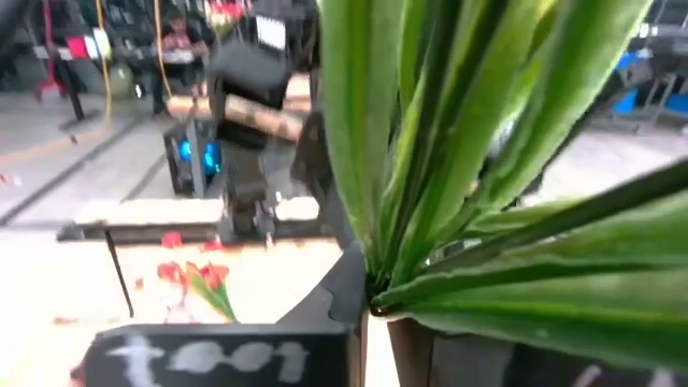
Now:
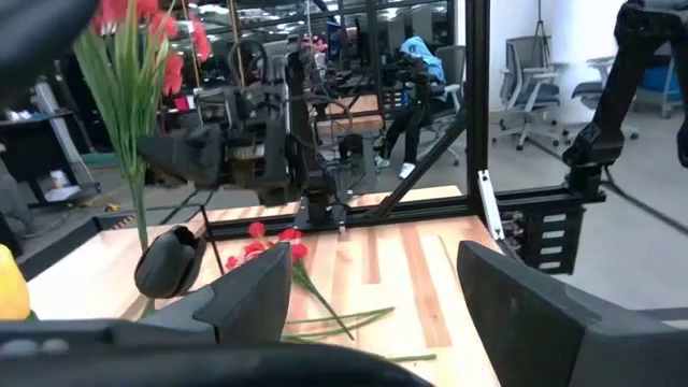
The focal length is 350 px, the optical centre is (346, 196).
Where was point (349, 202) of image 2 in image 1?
[278, 211]
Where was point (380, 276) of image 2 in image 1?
hidden
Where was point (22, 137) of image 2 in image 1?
out of view
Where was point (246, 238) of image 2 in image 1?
[157, 245]
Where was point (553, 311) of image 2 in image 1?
on the gripper
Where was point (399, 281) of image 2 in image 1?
hidden
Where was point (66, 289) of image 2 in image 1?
out of view
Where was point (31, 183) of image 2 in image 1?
out of view
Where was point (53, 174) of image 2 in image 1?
out of view
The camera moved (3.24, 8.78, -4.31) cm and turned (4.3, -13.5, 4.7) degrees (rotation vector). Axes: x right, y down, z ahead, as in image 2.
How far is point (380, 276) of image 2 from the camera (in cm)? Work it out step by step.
Match in image 1: hidden, so can't triangulate
Estimated depth ≈ 63.0 cm
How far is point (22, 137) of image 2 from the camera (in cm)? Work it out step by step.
Match in image 1: out of view, so can't triangulate
Estimated depth ≈ 341.7 cm
